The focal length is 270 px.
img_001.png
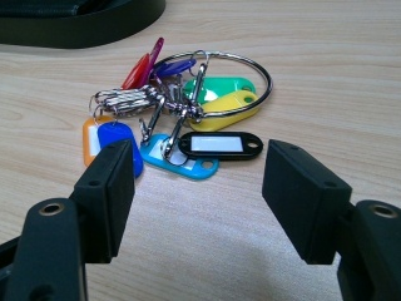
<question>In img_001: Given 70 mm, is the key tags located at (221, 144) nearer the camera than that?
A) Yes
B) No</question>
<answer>B) No</answer>
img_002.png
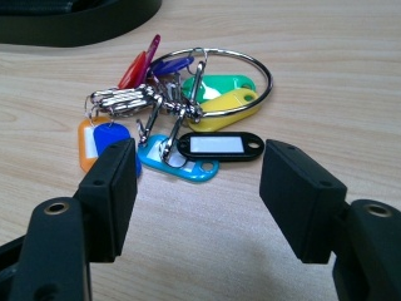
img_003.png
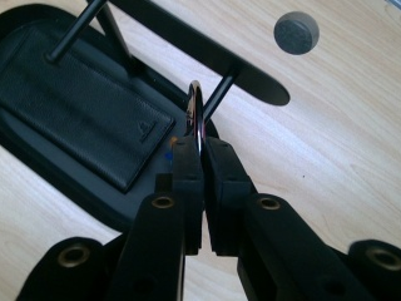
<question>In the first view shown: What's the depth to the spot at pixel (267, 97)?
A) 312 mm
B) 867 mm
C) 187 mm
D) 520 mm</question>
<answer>C) 187 mm</answer>
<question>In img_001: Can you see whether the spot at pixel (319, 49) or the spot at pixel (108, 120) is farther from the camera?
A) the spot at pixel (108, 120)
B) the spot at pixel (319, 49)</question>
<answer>B) the spot at pixel (319, 49)</answer>
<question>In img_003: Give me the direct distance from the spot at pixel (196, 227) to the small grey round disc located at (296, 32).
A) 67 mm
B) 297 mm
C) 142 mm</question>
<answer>B) 297 mm</answer>
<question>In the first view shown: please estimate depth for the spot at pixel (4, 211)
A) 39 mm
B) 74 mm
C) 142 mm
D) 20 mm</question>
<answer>C) 142 mm</answer>
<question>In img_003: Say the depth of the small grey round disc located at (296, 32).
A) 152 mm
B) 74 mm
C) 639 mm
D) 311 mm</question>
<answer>D) 311 mm</answer>
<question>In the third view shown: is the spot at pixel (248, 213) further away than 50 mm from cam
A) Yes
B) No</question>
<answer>A) Yes</answer>
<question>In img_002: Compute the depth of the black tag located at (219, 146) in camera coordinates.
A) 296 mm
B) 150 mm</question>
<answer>B) 150 mm</answer>
